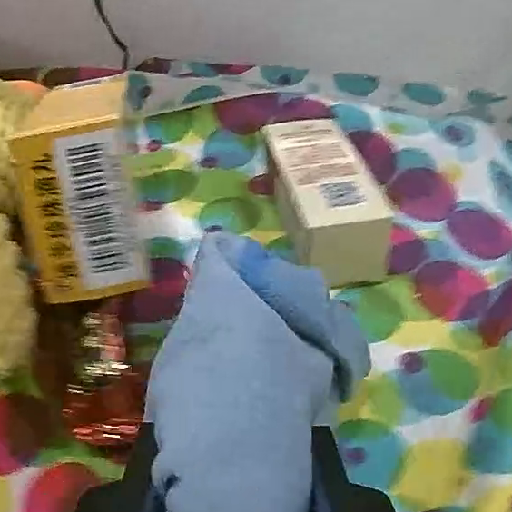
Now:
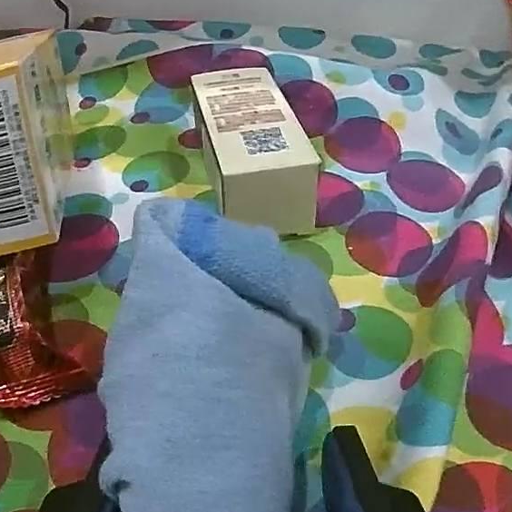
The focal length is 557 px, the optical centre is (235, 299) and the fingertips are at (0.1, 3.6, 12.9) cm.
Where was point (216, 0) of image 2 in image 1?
[268, 42]
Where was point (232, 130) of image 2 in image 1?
[311, 183]
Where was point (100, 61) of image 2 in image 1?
[165, 104]
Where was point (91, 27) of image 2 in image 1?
[151, 69]
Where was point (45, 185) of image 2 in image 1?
[135, 232]
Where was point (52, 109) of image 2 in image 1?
[125, 152]
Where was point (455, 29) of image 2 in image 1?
[497, 73]
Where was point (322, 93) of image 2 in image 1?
[382, 144]
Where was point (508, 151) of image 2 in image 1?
out of view
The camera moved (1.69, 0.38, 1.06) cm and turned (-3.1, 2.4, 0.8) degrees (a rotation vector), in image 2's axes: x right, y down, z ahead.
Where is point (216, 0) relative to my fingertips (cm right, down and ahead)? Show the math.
Same point in image 1: (268, 42)
Lens distortion: too large to triangulate
Depth ≈ 26.8 cm
Right of the camera ≈ -1.0 cm
Down from the camera ≈ -16.1 cm
Offset = (right, down, depth) - fingertips = (-1.0, -16.1, 26.8) - (0.1, 3.6, 12.9) = (-1.1, -19.7, 13.9) cm
Between the fingers? no
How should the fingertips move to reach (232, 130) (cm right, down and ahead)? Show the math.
Same point in image 1: (311, 183)
Lens distortion: small
With the camera's turn undone = (311, 183) rotated by (3.1, -2.4, -0.8) degrees = (286, 151)
Disparity in x = 286 - 232 = 54 px
Pixels from centre = 286 - 235 = 51 px
Depth = (focal length * move right - pixels from centre * move ahead) / disparity = (557 * 1.69 - 51 * 1.06) / 54 = (941.33 - 54.06) / 54 = 887.27 / 54 = 16.4 cm
Right of the camera = (x - centre x) * depth / focal length = (232 - 235) * 16.4 / 557 = -0.1 cm
Down from the camera = (y - centre y) * depth / focal length = (130 - 299) * 16.4 / 557 = -5.0 cm
Offset = (right, down, depth) - fingertips = (-0.1, -5.0, 16.4) - (0.1, 3.6, 12.9) = (-0.2, -8.6, 3.5) cm
Between the fingers? no
